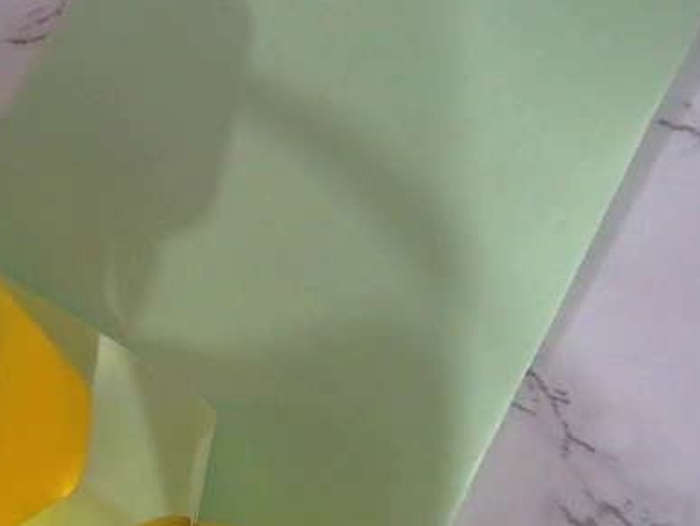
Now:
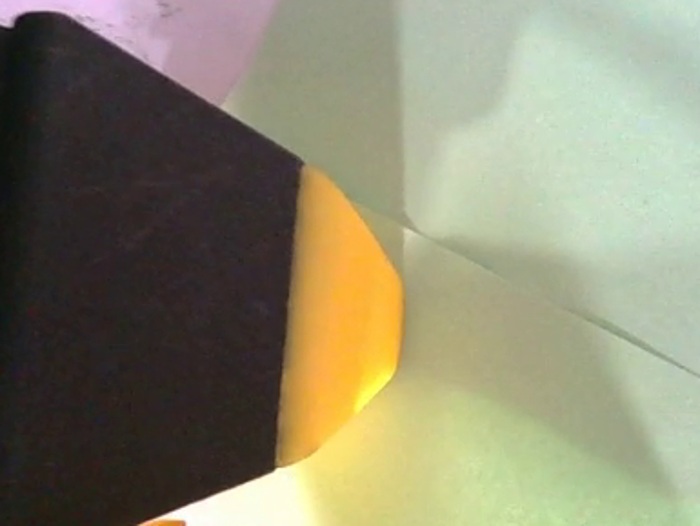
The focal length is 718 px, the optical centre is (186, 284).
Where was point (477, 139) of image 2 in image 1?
[190, 227]
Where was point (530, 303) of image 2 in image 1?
[231, 390]
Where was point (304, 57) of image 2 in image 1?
[42, 142]
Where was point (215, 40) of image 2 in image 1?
out of view
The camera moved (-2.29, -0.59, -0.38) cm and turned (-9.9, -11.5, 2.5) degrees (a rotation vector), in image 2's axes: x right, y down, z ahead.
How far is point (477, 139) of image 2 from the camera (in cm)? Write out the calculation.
In image 1: (190, 227)
Lens distortion: small
With the camera's turn undone = (190, 227) rotated by (9.9, 11.5, -2.5) degrees = (333, 93)
Parallax in x = 333 - 477 = -144 px
Pixels from centre = 333 - 186 = 147 px
Depth = (focal length * move right - pixels from centre * move ahead) / parallax = (718 * (-2.29) - 147 * (-0.38)) / (-144) = (-1644.22 - (-55.86)) / (-144) = -1588.36 / (-144) = 11.0 cm
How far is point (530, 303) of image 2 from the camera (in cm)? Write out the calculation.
In image 1: (231, 390)
Lens distortion: small
With the camera's turn undone = (231, 390) rotated by (9.9, 11.5, -2.5) degrees = (381, 261)
Parallax in x = 381 - 530 = -149 px
Pixels from centre = 381 - 186 = 195 px
Depth = (focal length * move right - pixels from centre * move ahead) / parallax = (718 * (-2.29) - 195 * (-0.38)) / (-149) = (-1644.22 - (-74.1)) / (-149) = -1570.12 / (-149) = 10.5 cm
